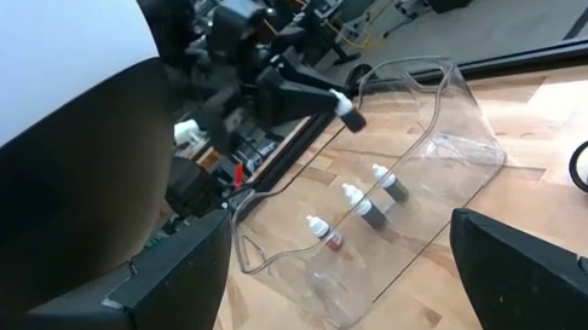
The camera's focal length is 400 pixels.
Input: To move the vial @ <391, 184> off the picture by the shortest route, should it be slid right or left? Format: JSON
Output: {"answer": "right"}
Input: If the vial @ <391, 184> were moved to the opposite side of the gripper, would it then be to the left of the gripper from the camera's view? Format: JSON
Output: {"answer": "yes"}
